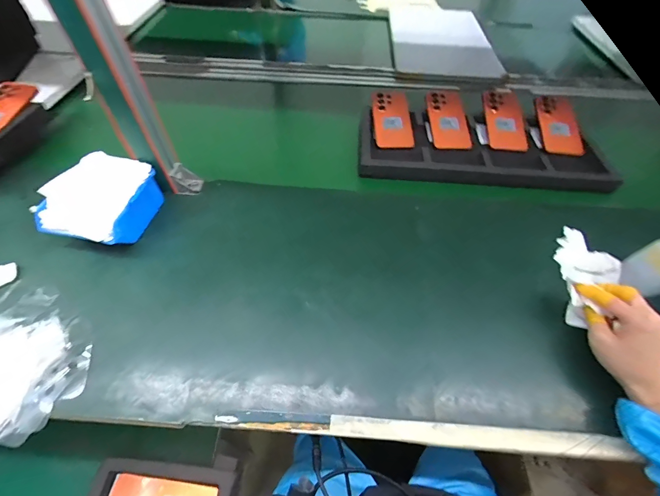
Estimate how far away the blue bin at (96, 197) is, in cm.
48.8
